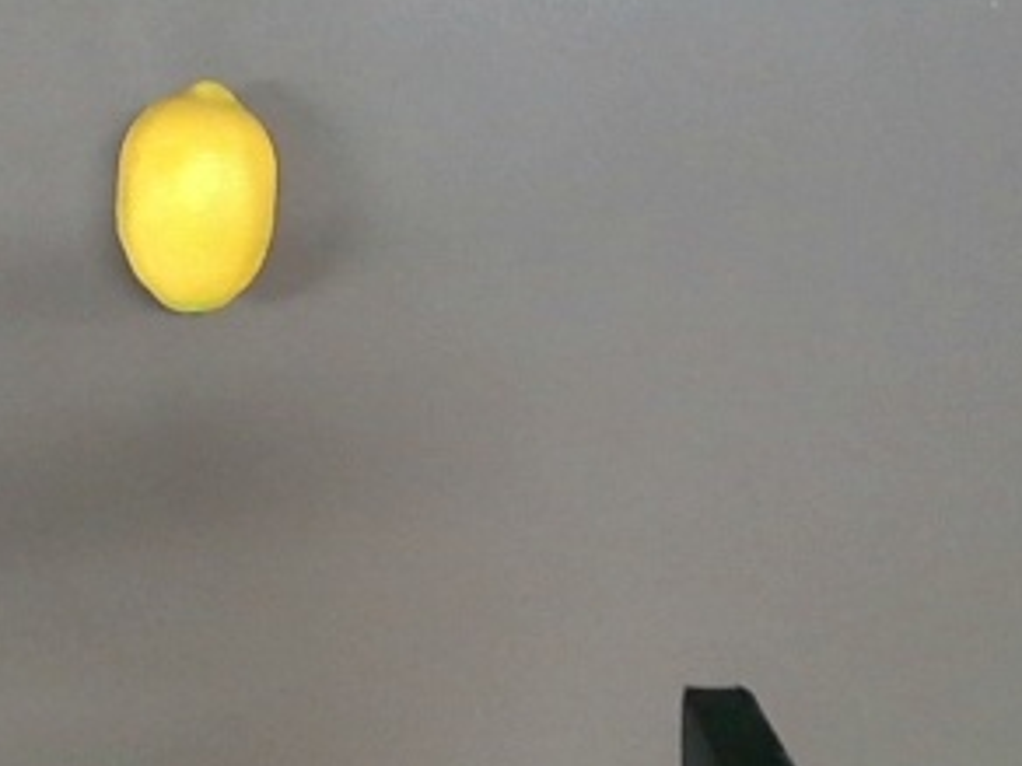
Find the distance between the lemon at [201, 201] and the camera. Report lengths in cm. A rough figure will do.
Roughly 51 centimeters from the viewpoint.
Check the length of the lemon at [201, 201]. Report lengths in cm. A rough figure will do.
My estimate is 9 centimeters.
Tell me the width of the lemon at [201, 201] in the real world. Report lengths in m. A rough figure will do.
0.06 meters wide.
